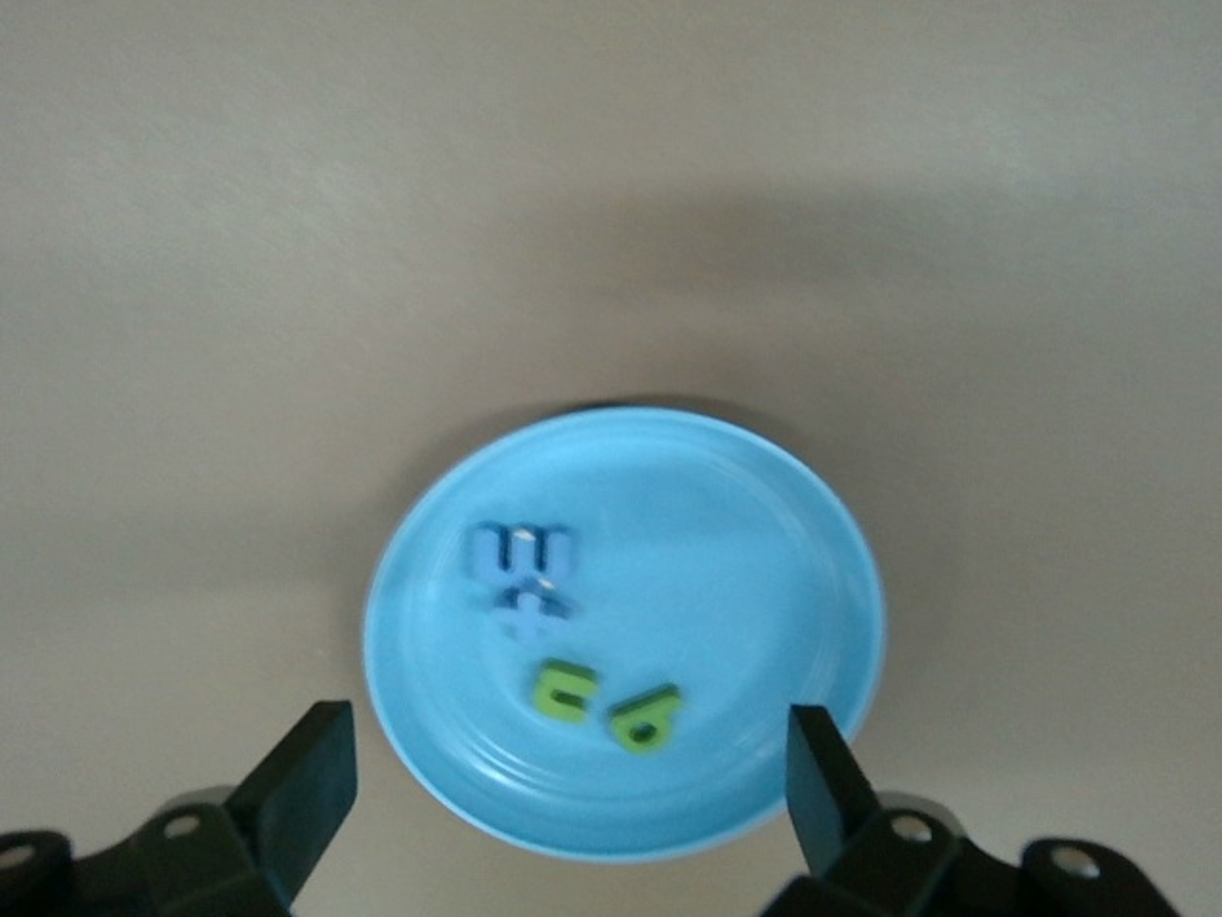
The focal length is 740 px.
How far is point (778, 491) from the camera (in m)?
0.28
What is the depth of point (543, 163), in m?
0.25
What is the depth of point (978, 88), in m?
0.26
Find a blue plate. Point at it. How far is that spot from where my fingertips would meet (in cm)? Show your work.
Where the fingertips would meet: at (570, 746), depth ~ 16.4 cm
Blue plate: at (608, 602), depth ~ 30.4 cm
Forward = object depth - fingertip depth = 30.4 - 16.4 = 14.0 cm
Right of the fingertips ~ 0.7 cm
Down from the fingertips ~ -0.7 cm
Total distance = sqrt(forward**2 + right**2 + down**2) = sqrt(14.0**2 + 0.7**2 + (-0.7)**2) = 14.0 cm
